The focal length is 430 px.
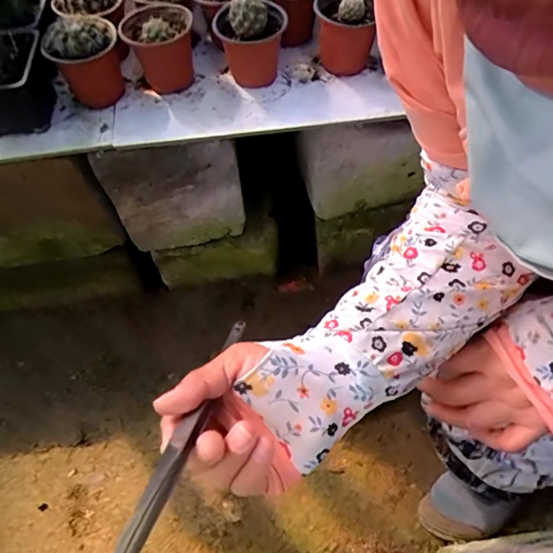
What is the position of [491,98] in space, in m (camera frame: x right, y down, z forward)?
(0.095, -0.079, 0.191)

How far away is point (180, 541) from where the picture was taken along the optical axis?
68.9 centimetres

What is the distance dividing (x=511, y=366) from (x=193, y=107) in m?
0.49

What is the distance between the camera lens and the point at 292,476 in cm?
28.3

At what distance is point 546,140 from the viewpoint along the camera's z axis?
0.18 metres

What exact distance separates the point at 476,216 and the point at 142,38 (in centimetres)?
46.3

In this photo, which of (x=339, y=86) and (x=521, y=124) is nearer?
(x=521, y=124)

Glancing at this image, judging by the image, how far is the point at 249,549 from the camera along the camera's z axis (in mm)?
678

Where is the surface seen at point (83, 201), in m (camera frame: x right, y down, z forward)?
(-0.293, -0.113, 0.651)

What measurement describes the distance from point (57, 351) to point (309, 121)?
0.64 m

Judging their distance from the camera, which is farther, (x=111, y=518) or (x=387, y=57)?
(x=111, y=518)

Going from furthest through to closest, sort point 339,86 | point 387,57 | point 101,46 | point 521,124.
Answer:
point 339,86 > point 101,46 > point 387,57 > point 521,124

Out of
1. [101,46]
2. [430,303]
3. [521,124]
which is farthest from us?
[101,46]

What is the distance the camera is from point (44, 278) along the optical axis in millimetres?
835

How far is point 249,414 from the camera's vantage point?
29.0 centimetres

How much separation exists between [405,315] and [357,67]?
0.43m

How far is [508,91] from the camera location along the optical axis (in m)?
0.19

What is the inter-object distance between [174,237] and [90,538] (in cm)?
51.6

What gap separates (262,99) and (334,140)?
12.5cm

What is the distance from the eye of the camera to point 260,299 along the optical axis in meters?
0.89

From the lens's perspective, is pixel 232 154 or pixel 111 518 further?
pixel 111 518

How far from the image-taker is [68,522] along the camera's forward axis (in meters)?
0.72

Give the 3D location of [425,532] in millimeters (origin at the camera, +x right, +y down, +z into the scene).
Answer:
(231, 396, 664)
